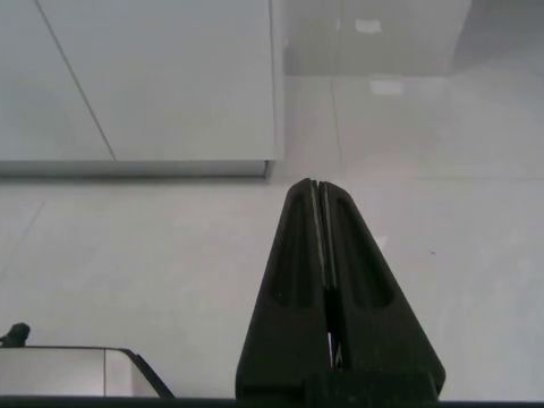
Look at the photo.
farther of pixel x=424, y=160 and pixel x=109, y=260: pixel x=424, y=160
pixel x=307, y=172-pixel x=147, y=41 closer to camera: pixel x=147, y=41
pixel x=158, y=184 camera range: 992 mm
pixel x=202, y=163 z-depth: 1003 mm
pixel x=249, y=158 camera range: 946 mm
